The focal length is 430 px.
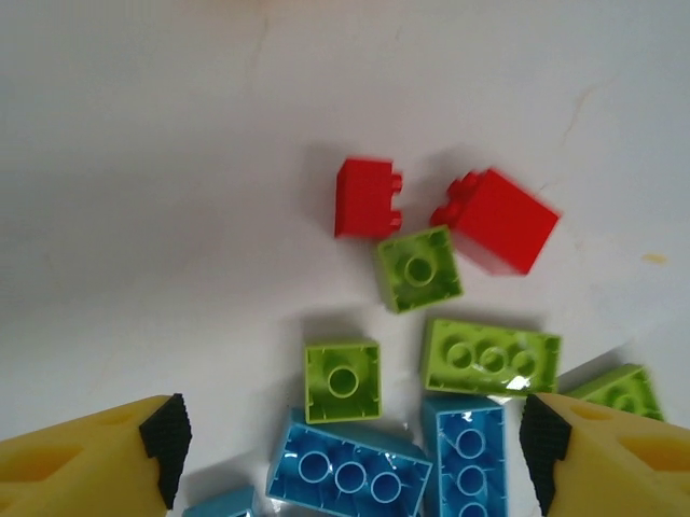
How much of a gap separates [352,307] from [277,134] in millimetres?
88

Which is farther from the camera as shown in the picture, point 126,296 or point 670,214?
point 670,214

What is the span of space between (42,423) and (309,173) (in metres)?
0.159

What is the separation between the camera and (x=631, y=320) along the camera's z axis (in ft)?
0.722

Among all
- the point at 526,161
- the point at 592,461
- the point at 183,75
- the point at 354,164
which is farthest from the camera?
the point at 526,161

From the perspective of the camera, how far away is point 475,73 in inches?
8.36

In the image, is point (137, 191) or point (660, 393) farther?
point (660, 393)

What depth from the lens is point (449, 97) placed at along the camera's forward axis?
21.0 cm

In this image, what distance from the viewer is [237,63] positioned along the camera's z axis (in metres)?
0.196

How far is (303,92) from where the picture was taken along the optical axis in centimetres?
20.0

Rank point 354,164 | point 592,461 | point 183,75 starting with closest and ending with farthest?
point 592,461
point 354,164
point 183,75

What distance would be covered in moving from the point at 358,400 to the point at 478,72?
0.555 feet

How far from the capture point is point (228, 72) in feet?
0.641

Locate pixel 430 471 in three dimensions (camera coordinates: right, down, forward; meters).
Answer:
(0.036, 0.090, 0.177)

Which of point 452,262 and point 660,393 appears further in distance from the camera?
point 660,393

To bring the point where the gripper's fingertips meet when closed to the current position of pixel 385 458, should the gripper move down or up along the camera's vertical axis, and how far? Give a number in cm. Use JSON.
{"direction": "down", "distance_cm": 5.2}

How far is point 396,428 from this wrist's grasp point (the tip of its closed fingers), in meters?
0.118

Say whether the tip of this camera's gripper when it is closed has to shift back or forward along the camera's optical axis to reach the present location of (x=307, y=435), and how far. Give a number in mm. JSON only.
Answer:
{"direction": "forward", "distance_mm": 85}

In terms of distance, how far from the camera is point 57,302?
182mm

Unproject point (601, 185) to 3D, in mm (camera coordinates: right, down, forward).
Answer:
(134, -38, 220)

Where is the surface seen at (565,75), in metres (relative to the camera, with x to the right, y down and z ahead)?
(0.115, -0.095, 0.219)

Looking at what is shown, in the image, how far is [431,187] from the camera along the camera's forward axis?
207 mm

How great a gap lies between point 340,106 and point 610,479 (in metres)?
0.180

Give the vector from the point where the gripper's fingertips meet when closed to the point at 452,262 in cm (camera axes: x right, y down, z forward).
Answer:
(4.4, -3.3, 8.9)

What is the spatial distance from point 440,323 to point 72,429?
152mm

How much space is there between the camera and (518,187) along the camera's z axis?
18.0 centimetres

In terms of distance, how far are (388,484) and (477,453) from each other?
1.59 inches
